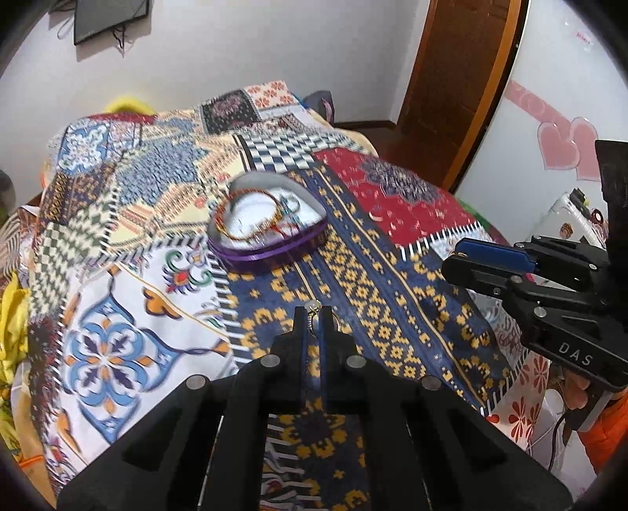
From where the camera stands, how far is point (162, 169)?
0.238m

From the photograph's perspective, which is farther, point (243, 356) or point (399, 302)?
point (399, 302)

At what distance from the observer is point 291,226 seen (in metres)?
0.195

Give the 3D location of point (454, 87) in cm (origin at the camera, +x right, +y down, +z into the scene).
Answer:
(100.4, -119.3, 120.8)

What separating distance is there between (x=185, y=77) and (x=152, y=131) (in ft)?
2.839

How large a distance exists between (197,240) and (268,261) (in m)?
0.076

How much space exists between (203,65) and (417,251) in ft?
4.413

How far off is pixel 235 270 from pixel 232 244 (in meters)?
0.022

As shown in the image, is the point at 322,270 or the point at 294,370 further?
the point at 322,270

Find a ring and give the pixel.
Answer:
(314, 307)

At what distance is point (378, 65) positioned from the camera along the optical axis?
4.526 ft

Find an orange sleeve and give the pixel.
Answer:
[606, 432]

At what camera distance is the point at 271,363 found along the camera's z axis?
0.078m

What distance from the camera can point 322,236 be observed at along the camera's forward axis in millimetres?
209

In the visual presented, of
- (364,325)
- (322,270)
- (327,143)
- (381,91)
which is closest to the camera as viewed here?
(364,325)

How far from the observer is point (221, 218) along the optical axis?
0.186 meters

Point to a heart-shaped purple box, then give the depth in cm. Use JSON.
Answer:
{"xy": [271, 251], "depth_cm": 17.9}

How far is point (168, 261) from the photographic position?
182 millimetres

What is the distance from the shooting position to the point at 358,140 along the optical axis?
48.9cm

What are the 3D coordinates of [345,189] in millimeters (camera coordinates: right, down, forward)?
(35, -71, 262)
